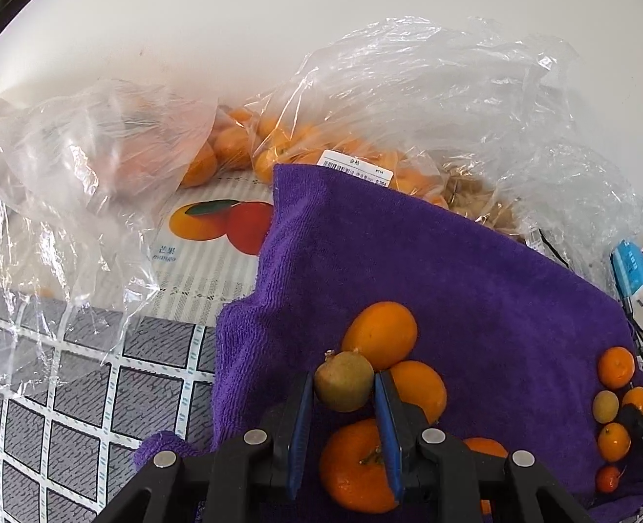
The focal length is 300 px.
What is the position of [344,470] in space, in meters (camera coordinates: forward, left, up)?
(0.088, -0.007, -0.074)

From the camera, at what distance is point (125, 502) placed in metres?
0.04

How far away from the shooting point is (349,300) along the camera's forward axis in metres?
0.17

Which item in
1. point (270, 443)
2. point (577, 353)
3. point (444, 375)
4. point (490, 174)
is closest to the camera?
point (270, 443)

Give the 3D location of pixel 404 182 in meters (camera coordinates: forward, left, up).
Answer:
(0.215, -0.061, 0.060)

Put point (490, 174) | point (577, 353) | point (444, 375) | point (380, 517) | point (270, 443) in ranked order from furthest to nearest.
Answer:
point (490, 174) > point (577, 353) > point (444, 375) > point (380, 517) > point (270, 443)

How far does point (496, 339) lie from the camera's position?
17.3 centimetres

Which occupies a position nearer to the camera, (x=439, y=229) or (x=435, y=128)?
(x=439, y=229)

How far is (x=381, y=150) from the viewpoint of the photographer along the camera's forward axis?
22.7cm

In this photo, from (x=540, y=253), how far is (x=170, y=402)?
27.5 cm

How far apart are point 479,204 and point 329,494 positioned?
0.781 feet

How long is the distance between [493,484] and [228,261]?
17.7 centimetres

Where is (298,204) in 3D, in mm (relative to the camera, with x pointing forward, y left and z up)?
(176, 14, 34)

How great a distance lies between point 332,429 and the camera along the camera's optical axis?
0.389 ft

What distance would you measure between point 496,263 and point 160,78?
1.208 ft

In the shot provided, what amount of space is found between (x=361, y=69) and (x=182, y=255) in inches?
7.76

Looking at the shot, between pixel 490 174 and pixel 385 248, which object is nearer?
pixel 385 248

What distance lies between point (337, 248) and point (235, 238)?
0.07 m

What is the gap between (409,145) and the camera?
238 millimetres

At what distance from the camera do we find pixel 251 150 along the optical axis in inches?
9.24

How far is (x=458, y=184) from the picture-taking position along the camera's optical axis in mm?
245

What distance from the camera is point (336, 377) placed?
11.1cm
